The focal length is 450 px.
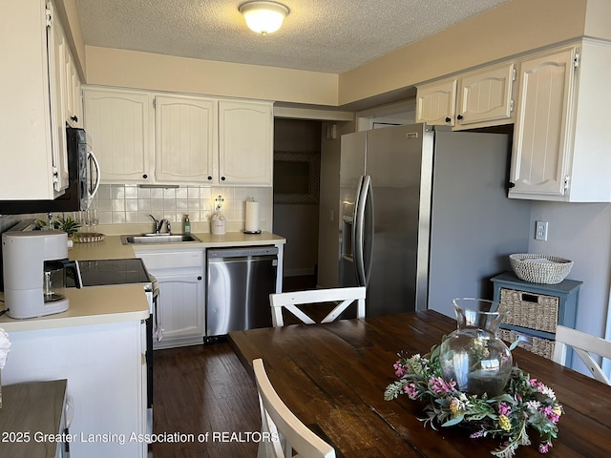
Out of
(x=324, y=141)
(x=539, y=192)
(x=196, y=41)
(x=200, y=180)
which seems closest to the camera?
(x=539, y=192)

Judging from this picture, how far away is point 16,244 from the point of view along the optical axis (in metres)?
1.64

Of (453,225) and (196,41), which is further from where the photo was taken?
(196,41)

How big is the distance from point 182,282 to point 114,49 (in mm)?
1966

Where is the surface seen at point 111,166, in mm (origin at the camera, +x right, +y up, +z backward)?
(-1614, 520, -3730)

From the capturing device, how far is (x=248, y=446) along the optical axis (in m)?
2.37

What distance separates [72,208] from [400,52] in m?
2.63

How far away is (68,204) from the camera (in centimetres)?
215

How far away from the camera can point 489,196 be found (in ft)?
9.29

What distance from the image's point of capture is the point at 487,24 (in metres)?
2.75

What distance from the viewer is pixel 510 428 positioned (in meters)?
1.06

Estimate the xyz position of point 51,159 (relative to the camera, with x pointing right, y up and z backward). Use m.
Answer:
(-0.89, 0.24, -1.57)

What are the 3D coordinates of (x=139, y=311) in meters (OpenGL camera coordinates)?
(-0.67, -0.33, -1.82)

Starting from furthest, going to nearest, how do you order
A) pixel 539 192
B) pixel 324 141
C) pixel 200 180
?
pixel 324 141 > pixel 200 180 > pixel 539 192

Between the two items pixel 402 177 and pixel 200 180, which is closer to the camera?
pixel 402 177

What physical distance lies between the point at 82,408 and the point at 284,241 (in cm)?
234

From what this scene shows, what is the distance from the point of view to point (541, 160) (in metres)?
2.54

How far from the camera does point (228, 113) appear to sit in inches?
160

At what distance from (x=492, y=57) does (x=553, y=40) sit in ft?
1.30

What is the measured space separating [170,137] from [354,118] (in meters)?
1.99

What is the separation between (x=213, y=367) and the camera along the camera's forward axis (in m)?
3.34

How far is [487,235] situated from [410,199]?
58cm

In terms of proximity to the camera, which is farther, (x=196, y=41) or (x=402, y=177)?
(x=196, y=41)
